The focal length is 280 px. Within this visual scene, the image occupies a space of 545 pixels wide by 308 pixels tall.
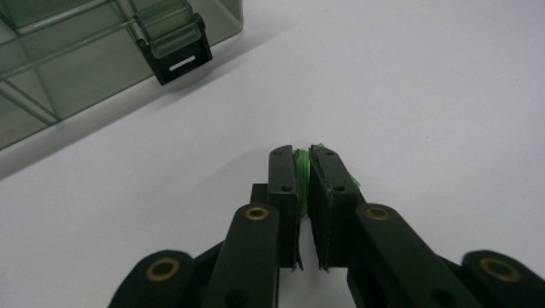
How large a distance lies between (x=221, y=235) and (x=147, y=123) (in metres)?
0.059

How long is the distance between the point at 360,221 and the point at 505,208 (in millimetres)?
87

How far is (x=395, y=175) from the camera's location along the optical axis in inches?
4.57

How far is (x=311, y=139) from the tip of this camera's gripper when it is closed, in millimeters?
18

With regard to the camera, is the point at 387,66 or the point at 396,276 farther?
the point at 387,66

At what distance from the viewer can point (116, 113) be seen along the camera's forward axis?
0.404ft

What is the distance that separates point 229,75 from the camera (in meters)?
0.133

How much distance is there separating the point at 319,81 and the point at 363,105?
24mm

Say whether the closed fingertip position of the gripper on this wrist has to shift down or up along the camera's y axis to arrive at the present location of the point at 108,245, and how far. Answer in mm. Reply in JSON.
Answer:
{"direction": "down", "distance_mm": 26}

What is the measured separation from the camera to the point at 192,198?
0.110 metres

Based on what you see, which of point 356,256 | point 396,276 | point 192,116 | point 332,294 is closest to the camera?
point 396,276

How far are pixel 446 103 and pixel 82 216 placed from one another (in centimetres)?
16.4

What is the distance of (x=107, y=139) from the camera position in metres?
0.118

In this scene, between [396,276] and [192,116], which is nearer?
[396,276]

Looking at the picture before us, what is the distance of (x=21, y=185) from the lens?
0.110 m

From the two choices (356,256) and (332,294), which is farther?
(332,294)

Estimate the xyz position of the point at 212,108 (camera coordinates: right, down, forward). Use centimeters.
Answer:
(-2.7, -2.1, 12.6)

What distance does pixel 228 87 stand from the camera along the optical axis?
0.130m

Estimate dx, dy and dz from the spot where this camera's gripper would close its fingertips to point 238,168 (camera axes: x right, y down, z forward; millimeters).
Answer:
(-24, -1, 2)

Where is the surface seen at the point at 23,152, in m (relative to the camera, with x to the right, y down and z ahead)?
(-0.103, -0.001, 0.115)

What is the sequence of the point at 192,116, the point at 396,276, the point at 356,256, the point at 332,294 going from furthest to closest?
the point at 192,116 > the point at 332,294 > the point at 356,256 > the point at 396,276

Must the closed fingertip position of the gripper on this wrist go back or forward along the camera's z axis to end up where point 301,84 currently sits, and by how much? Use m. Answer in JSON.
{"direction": "forward", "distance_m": 0.019}

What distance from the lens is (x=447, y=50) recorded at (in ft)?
0.469

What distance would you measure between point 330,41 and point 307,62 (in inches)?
0.73

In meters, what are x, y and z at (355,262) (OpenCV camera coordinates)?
(0.021, 0.028, 0.072)

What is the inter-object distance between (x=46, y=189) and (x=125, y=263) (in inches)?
1.78

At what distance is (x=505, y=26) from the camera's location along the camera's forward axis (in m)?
0.151
